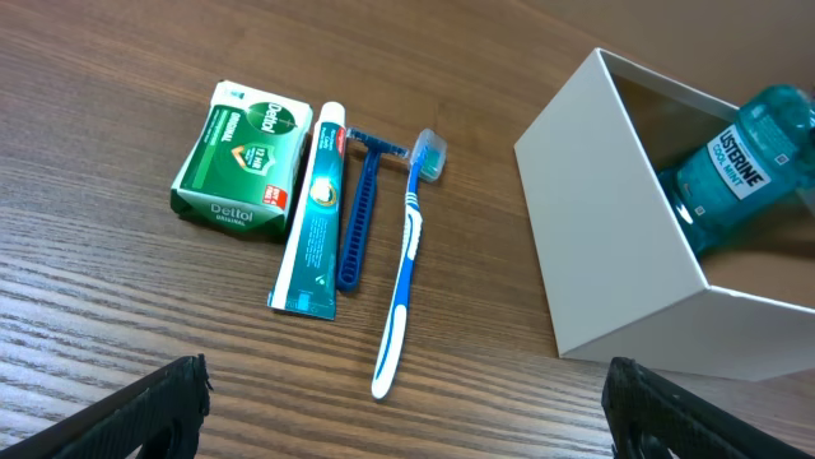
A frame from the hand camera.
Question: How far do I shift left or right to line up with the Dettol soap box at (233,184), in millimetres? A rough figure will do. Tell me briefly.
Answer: Close to 87 mm left.

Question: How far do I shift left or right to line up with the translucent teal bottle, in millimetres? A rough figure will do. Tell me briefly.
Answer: Close to 249 mm right.

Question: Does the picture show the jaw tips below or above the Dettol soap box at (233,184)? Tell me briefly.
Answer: In the picture, the jaw tips are below the Dettol soap box at (233,184).

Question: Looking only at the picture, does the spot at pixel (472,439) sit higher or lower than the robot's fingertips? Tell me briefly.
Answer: In the picture, the spot at pixel (472,439) appears lower than the robot's fingertips.

